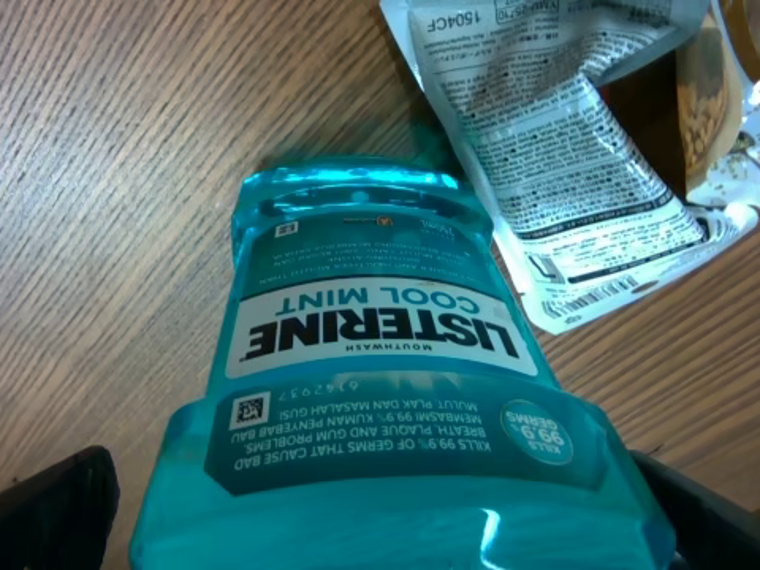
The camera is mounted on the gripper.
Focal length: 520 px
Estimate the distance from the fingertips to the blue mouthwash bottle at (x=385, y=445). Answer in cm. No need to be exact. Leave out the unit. 3
